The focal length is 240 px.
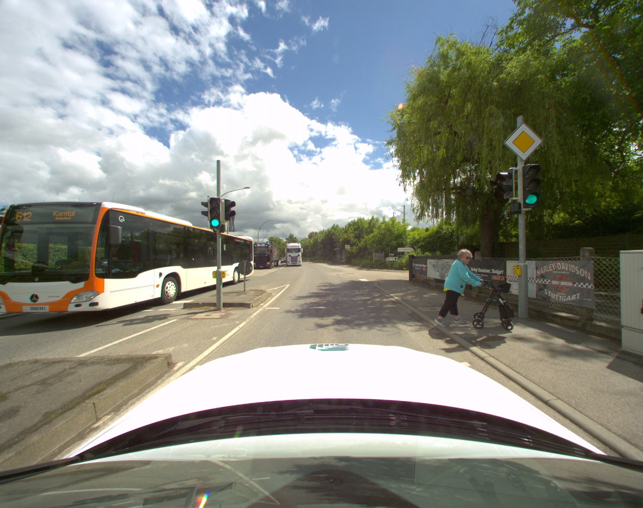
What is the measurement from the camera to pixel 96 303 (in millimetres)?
5764

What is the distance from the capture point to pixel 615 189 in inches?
509

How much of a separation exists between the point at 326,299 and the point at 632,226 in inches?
639

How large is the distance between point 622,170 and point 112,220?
74.4 ft

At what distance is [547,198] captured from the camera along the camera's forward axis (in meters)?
12.2

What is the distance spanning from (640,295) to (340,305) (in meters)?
5.72

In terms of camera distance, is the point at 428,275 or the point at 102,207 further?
the point at 428,275

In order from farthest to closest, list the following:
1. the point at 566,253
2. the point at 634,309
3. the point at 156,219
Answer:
the point at 566,253 → the point at 156,219 → the point at 634,309

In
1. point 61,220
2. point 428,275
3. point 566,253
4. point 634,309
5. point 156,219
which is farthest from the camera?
point 566,253

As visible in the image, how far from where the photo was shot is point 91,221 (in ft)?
19.9

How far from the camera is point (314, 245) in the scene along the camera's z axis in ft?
246

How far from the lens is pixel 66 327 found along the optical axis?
5.58 metres

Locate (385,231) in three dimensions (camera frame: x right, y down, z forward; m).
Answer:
(8.04, -2.78, 32.37)

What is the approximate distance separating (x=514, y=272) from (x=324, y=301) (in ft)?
16.7

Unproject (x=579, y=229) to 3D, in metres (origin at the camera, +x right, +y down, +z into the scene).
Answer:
(14.33, -1.28, 13.61)

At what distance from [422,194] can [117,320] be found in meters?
12.6

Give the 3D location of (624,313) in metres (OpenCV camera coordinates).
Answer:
(4.12, 0.83, 3.31)

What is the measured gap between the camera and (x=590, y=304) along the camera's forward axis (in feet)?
13.5

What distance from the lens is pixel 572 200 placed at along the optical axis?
437 inches

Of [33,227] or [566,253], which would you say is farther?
[566,253]

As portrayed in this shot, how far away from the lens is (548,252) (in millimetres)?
13727

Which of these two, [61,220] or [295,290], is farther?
[295,290]

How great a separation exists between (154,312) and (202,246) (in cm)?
587
